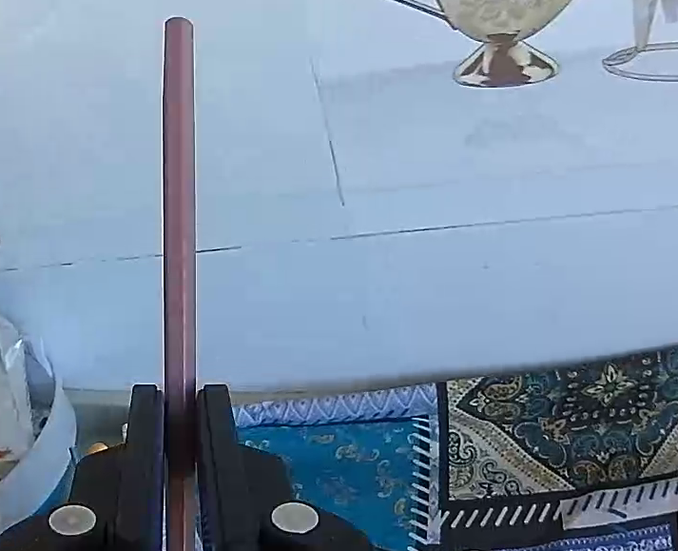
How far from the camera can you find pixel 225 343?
0.40 m

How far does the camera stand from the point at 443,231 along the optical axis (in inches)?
13.17

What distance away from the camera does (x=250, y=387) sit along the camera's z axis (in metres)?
0.43

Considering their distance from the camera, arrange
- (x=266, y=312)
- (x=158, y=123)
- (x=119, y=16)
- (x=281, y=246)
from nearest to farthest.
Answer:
(x=119, y=16)
(x=158, y=123)
(x=281, y=246)
(x=266, y=312)

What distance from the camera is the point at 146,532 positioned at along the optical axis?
0.07 meters

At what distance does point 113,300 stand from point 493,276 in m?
0.26

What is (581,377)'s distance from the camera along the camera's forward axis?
0.37m

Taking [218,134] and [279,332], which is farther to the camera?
[279,332]

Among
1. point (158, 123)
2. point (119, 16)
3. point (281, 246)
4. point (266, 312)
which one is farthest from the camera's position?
point (266, 312)

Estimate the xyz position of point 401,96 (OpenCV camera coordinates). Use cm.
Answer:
(3.5, -8.9, 28.9)

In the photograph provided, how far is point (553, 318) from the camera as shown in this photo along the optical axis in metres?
0.36

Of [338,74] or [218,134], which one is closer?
[338,74]

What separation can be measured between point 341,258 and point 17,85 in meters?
0.22

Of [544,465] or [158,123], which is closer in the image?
[158,123]

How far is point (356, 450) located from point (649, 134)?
11.45 inches

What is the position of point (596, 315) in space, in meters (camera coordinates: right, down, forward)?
(0.172, 0.026, 0.359)

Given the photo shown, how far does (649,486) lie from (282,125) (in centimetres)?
33.7

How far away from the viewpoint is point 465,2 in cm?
25.8

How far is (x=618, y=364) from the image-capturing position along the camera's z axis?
369mm

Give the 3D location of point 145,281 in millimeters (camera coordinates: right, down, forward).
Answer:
(-128, 4, 376)

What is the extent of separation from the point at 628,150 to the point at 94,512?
311mm

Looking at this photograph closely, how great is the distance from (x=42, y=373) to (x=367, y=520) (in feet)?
0.83

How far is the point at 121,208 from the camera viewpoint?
343 mm
